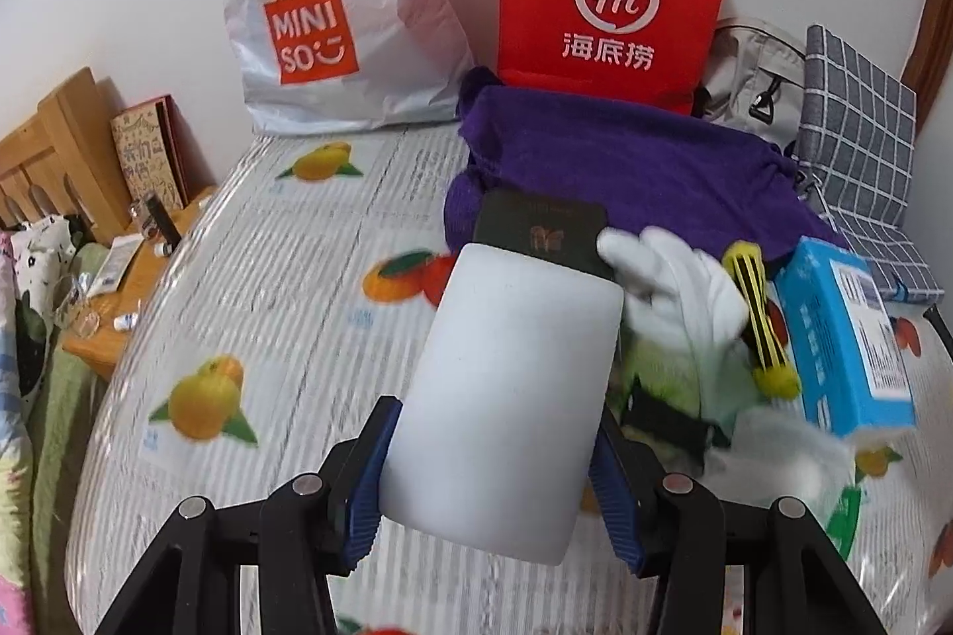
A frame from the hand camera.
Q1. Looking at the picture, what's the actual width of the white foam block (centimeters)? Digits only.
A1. 4.9

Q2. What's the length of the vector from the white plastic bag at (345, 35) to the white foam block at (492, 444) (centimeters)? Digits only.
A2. 33.5

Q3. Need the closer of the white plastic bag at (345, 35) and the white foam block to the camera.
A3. white foam block

